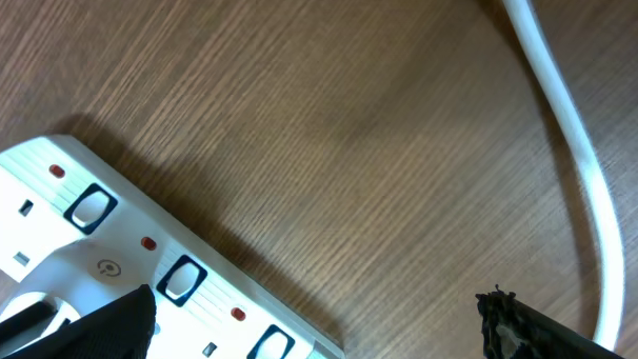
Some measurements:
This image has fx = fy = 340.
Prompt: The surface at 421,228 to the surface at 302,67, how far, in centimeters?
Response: 10.0cm.

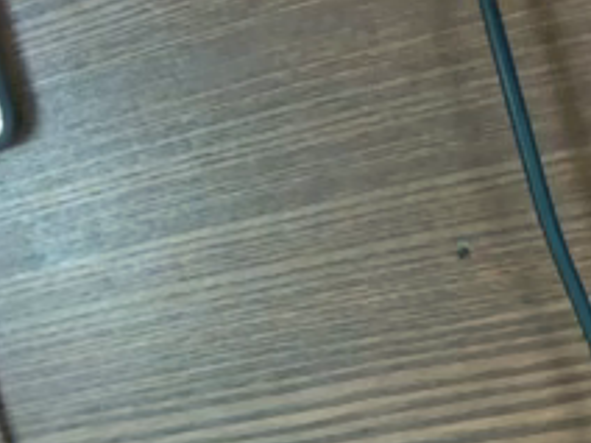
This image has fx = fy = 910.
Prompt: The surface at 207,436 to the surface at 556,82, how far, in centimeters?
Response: 13.0cm.

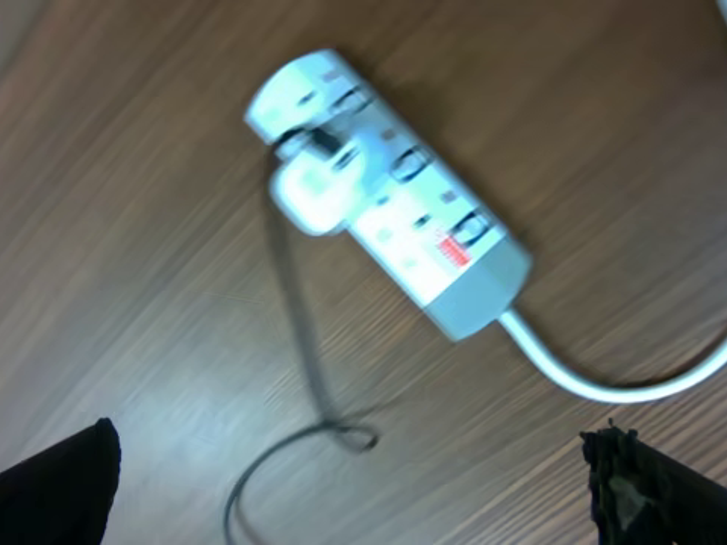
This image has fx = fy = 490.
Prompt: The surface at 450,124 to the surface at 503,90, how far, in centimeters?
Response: 3.8cm.

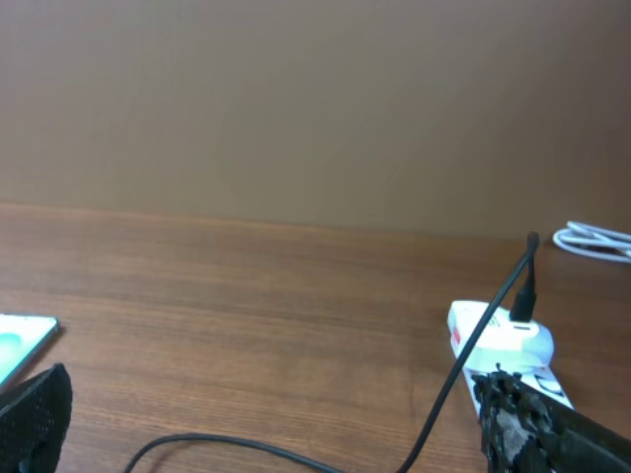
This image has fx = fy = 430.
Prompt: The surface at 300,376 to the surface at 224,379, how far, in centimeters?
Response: 6.4cm.

